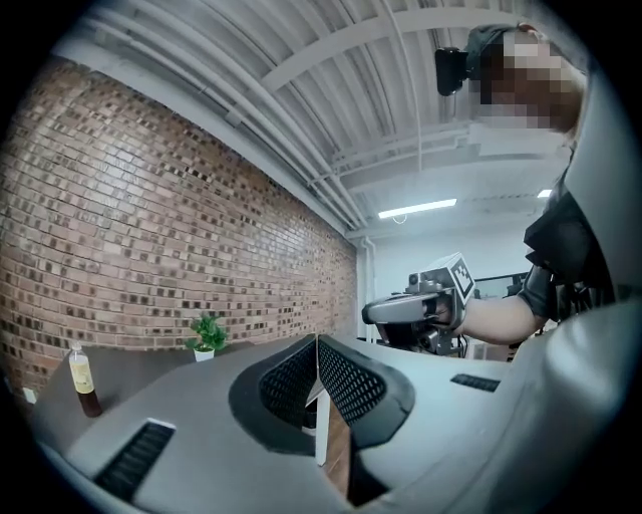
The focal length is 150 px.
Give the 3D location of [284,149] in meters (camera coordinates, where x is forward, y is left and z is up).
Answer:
(1.305, 0.340, 1.073)

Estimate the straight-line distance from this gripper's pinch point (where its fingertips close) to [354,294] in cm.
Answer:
348.7

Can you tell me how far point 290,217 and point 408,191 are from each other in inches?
83.88

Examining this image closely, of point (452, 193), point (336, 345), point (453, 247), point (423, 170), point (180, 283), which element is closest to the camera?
point (336, 345)

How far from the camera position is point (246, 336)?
3.569 feet

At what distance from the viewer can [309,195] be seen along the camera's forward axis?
2.117 metres

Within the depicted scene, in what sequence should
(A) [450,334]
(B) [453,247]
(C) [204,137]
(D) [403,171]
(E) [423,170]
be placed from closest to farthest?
1. (A) [450,334]
2. (C) [204,137]
3. (E) [423,170]
4. (D) [403,171]
5. (B) [453,247]

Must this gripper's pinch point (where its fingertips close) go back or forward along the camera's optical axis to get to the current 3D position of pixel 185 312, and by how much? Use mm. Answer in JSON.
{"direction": "forward", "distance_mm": 628}

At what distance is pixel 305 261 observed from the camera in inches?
75.00

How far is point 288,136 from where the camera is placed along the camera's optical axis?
1274 millimetres

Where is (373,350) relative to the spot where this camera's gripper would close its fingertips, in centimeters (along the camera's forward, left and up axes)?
(-3.7, -2.2, 0.2)

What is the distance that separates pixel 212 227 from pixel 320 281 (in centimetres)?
155.2

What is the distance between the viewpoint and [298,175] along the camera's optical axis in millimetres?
1921

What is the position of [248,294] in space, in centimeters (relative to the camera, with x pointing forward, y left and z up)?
(117.0, 58.1, -31.4)

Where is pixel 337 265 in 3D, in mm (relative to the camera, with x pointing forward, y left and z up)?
(2727, -344, -160)

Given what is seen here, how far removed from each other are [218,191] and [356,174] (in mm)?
1861

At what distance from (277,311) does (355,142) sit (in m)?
2.130

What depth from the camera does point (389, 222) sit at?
2.828 meters

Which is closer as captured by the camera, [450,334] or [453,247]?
[450,334]

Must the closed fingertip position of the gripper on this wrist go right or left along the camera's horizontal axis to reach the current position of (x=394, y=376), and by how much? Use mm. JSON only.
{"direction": "right", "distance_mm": 22}

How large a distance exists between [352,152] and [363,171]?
45.7cm

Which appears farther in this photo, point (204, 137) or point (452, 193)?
point (452, 193)

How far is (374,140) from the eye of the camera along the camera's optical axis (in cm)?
148.5

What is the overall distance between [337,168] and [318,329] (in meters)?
2.206

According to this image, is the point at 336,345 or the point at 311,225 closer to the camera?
the point at 336,345

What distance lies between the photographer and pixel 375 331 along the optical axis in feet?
9.922

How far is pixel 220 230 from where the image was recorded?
101.2 centimetres
